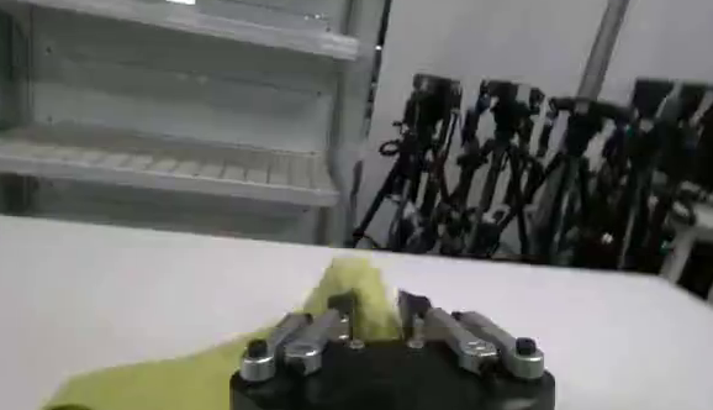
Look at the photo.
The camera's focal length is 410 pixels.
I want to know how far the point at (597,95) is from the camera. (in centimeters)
170.3 cm
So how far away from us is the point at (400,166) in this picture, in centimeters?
126.8 cm
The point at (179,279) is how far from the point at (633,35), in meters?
1.960 m
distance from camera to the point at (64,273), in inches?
16.3 in
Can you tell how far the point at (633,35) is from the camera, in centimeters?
165.8 cm
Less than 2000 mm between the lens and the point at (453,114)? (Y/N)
Y
